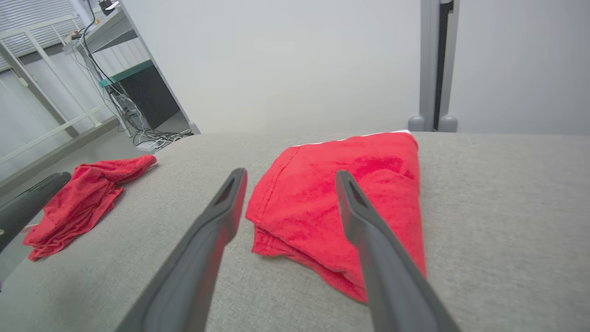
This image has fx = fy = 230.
> Between the spot at pixel (268,115) and the folded red garment located at (299,203), which is nearer the lens?
I'd say the folded red garment located at (299,203).
> distance camera the spot at pixel (494,62)
In cm, please.
It's roughly 44.1 cm from the lens.
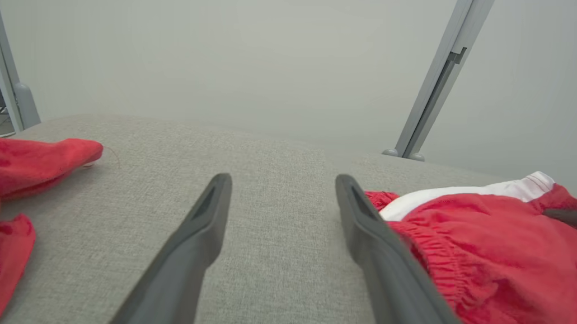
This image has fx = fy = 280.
> Between the spot at pixel (96,116) and the metal post located at (439,76), which is nearer the lens?
I'd say the spot at pixel (96,116).
> distance camera the spot at pixel (328,0)
In cm, please.
It's roughly 54.5 cm from the lens.
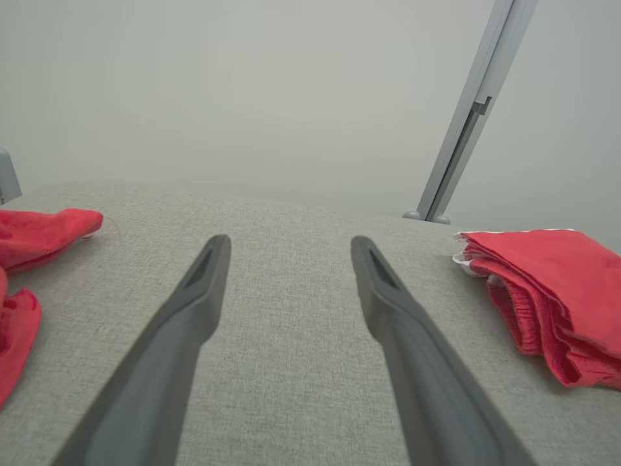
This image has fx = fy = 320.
> Between the spot at pixel (171,201) and the folded red garment located at (566,292), which is nearer the lens?
I'd say the folded red garment located at (566,292).
> distance camera the spot at pixel (228,155)
In cm, please.
It's roughly 68.0 cm from the lens.
